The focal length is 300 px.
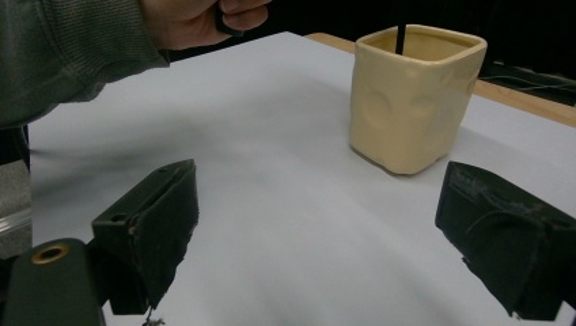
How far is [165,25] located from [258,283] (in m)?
0.201

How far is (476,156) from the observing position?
0.291 metres

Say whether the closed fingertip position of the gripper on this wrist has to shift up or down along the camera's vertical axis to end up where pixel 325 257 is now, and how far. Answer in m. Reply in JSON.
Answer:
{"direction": "down", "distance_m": 0.063}

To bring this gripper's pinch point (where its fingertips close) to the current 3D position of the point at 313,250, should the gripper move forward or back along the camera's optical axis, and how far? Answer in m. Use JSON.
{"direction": "forward", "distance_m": 0.108}

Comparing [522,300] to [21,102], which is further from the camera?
[21,102]

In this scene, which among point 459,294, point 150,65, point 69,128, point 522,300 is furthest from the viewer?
point 69,128

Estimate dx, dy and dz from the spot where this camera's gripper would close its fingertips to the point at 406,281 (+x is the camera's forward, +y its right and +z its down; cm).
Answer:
(8.4, 7.1, 7.3)

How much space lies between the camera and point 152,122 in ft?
1.266

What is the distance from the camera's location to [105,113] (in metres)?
0.416

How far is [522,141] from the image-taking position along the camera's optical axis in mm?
305

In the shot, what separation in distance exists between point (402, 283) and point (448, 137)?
142 mm

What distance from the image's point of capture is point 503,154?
29.2cm

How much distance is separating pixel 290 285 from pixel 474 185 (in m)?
0.153

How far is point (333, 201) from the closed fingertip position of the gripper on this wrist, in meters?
0.151

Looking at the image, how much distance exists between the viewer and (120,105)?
0.432m

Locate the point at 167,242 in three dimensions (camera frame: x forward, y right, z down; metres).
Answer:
(0.075, -0.031, 0.020)

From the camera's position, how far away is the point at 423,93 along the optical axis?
8.42 inches

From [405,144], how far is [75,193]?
0.313 m

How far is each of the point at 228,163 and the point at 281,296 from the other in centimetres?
15.4

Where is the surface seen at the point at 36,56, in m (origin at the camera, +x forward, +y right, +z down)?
(0.206, -0.177, -0.075)

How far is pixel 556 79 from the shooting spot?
5.595 ft

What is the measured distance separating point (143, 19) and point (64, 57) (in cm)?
6.3

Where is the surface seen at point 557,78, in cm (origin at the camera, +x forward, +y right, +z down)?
(172.0, 158.3, -49.5)

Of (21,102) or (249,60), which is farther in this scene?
(249,60)

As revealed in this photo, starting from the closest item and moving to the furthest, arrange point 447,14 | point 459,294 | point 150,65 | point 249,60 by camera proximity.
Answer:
point 459,294, point 150,65, point 249,60, point 447,14

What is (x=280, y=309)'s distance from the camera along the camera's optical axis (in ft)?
0.617

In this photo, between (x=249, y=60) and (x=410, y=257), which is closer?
(x=410, y=257)
